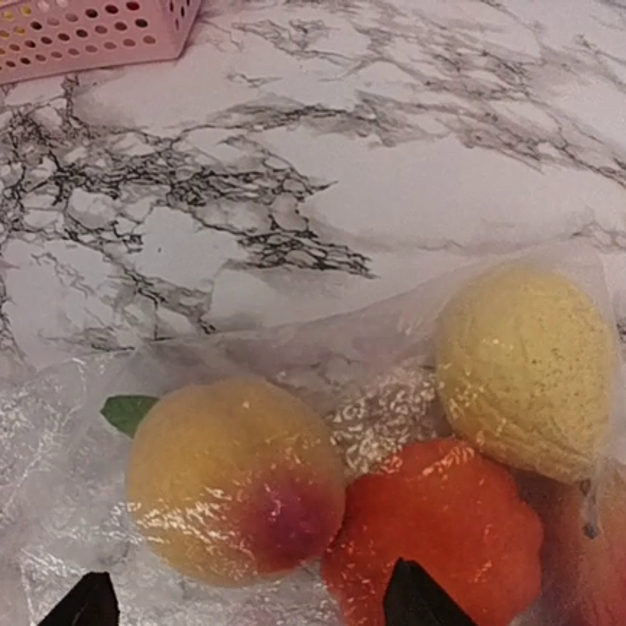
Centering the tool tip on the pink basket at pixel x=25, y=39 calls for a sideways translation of 15 centimeters to the left.
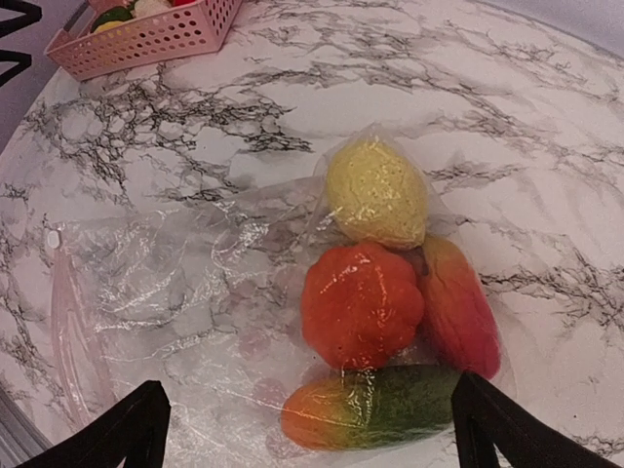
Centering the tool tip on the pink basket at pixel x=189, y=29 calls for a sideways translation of 14 centimeters to the left.
